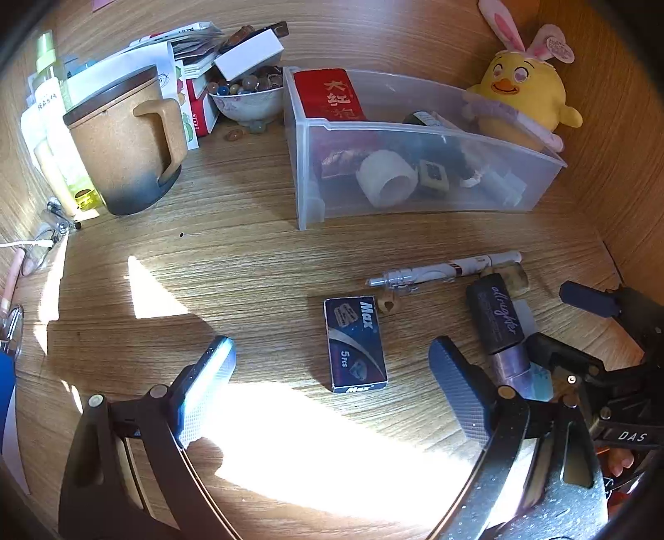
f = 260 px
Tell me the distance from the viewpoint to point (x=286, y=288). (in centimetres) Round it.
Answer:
That's 15 cm.
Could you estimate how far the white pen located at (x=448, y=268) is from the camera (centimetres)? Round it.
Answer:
15 cm, roughly.
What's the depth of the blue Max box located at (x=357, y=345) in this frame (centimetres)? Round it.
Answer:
Close to 12 cm.
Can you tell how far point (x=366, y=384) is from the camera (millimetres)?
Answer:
Close to 110 mm.
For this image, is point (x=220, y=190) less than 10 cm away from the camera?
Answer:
No.
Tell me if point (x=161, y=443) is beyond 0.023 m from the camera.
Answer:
Yes.
